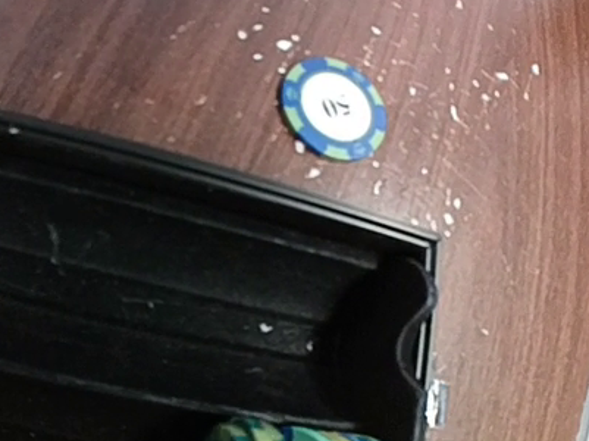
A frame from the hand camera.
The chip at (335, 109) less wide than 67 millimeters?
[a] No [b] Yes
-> b
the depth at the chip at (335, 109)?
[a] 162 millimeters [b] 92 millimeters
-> a
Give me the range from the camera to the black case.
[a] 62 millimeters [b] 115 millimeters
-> b
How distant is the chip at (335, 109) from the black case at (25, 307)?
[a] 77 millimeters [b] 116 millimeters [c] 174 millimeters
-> b
